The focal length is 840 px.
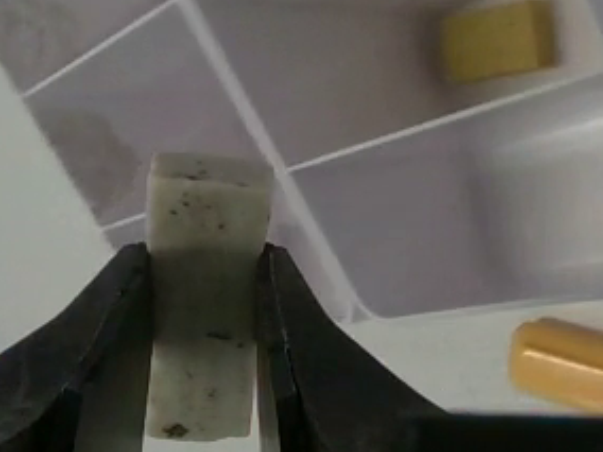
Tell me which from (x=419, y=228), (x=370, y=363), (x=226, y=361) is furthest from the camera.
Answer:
(x=419, y=228)

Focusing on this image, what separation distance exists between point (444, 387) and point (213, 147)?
12.9 cm

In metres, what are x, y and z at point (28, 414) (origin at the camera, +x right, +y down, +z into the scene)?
(-0.025, 0.017, 0.077)

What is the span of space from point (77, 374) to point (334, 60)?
0.181 m

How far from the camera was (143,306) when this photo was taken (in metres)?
0.134

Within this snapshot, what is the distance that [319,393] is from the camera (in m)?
0.085

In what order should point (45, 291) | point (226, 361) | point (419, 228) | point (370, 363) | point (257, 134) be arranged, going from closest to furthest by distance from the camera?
point (370, 363) → point (226, 361) → point (257, 134) → point (419, 228) → point (45, 291)

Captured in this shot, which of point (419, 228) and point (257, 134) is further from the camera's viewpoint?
point (419, 228)

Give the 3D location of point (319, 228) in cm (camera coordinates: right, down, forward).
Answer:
(0.5, 0.0, 23.8)

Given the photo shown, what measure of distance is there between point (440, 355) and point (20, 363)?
0.789ft

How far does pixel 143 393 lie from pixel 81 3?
0.205 meters

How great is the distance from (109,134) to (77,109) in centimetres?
1.6

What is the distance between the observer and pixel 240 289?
0.146 metres

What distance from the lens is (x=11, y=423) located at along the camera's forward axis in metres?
0.073

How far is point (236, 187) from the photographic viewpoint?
5.46 inches

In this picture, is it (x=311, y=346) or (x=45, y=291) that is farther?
(x=45, y=291)

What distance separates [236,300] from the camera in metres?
0.146

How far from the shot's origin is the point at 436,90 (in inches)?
11.58

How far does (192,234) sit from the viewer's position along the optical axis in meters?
0.141

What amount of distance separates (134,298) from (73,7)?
0.678ft

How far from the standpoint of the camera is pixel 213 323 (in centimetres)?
14.7

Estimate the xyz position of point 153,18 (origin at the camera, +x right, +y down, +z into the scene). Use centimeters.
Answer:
(-4.2, -5.9, 23.1)

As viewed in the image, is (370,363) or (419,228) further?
(419,228)
